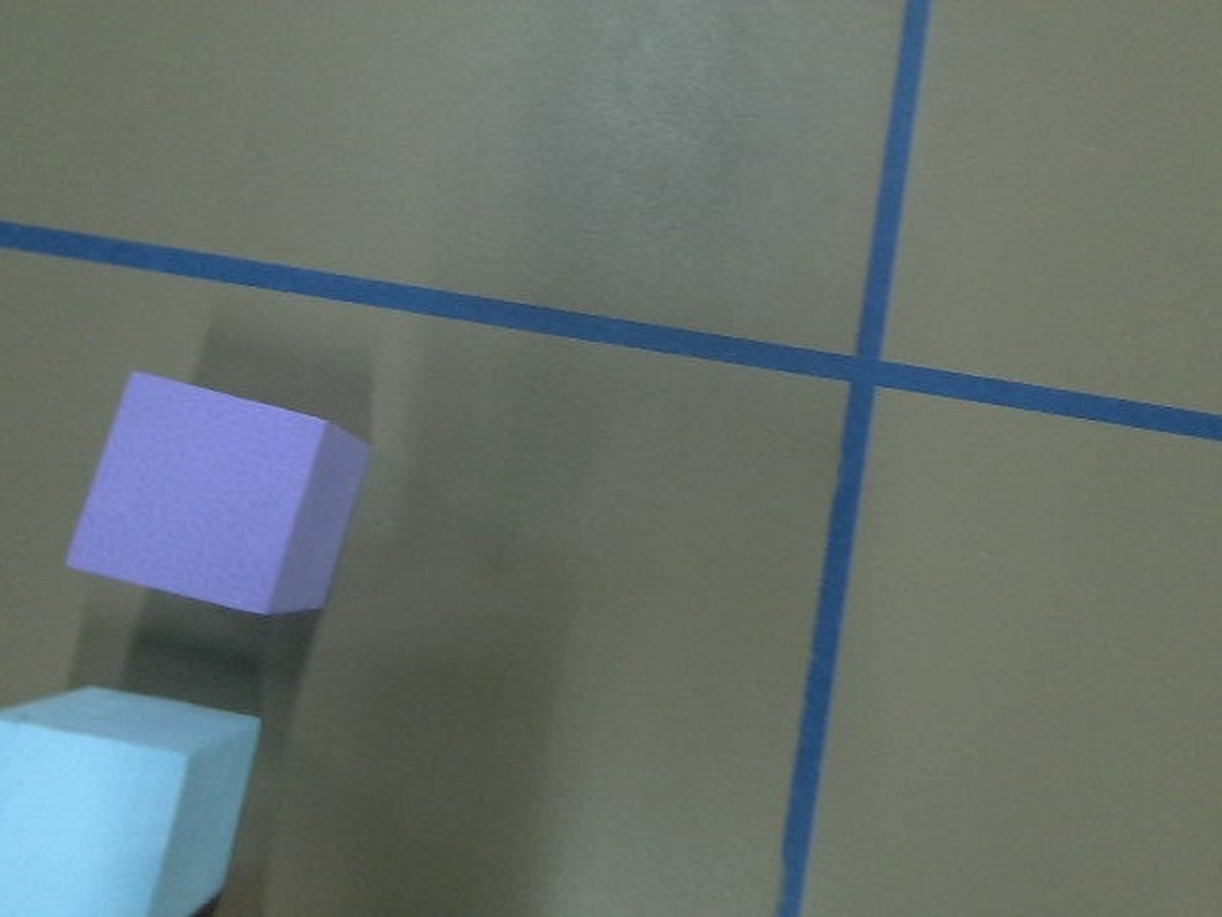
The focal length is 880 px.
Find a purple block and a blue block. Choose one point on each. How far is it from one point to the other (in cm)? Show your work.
Purple block: at (214, 491), depth ≈ 26.0 cm
Blue block: at (117, 809), depth ≈ 23.5 cm
Offset across the image ≈ 8.6 cm
Depth offset = 26.0 - 23.5 = 2.5 cm
Total distance = √(offset across the image² + depth offset²) = √(8.6² + 2.5²) = 9.0 cm
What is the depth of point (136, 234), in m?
0.33
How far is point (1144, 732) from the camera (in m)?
0.33
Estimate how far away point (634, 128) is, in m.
0.34
